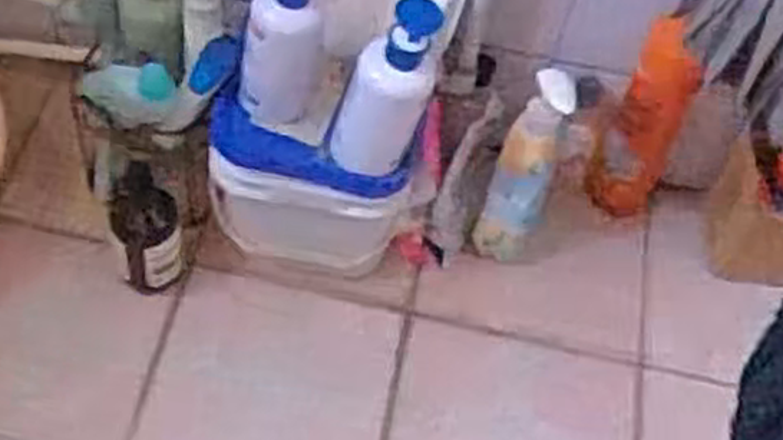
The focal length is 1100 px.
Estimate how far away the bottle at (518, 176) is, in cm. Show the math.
Edge pixels: (560, 68), (495, 259)
Real size ≈ 21.2 cm
Size in the image = √((560 − 495)² + (259 − 68)²) = 202 px
Depth = focal length × real size / size in the image = 1100 × 21.2 / 202 = 115.4 cm
